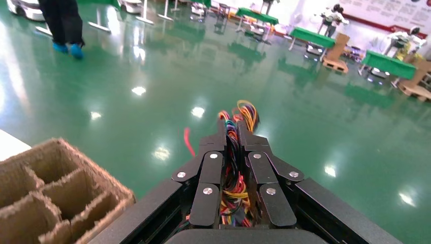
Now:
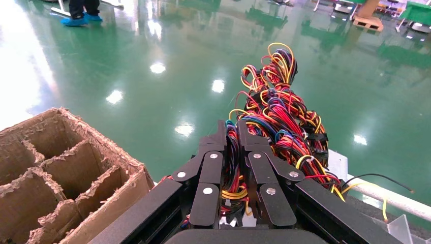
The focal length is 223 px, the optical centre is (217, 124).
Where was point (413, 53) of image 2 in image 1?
[373, 93]
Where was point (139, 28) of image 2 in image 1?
[123, 52]
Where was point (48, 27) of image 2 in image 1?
[30, 45]
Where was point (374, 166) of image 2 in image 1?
[339, 196]
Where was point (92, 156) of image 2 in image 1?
[84, 182]
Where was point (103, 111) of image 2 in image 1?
[80, 132]
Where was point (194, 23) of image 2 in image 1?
[178, 51]
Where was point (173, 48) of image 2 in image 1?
[157, 75]
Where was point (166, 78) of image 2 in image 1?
[147, 102]
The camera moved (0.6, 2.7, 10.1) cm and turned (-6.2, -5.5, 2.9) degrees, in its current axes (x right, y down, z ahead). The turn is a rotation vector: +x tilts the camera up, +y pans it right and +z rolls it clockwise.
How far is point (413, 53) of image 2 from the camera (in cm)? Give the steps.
Match in image 1: (373, 93)
Lens distortion: small
Corrected for the turn = (373, 93) rotated by (6.2, 5.5, -2.9) degrees = (409, 55)
Disparity in x = 409 − 413 = -4 px, too small to triangulate
Depth ≈ 402.4 cm
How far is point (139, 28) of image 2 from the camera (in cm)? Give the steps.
Match in image 1: (123, 52)
Lens distortion: small
Corrected for the turn = (123, 52) rotated by (6.2, 5.5, -2.9) degrees = (140, 32)
Disparity in y = 32 − 28 = 4 px, too small to triangulate
Depth ≈ 324.0 cm
